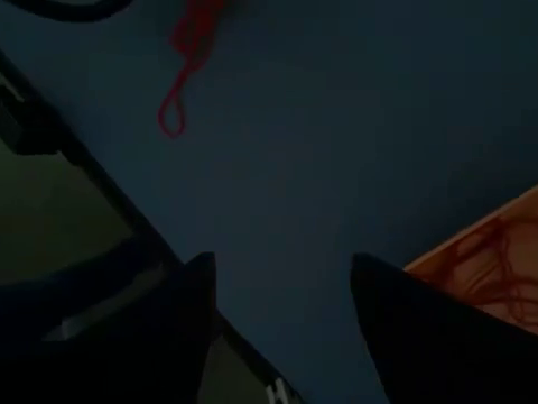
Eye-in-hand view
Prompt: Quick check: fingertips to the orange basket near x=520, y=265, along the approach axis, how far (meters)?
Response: About 0.094 m along the axis.

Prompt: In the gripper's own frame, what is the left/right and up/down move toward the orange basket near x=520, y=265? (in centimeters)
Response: Shift 14.9 cm right and 5.4 cm down.

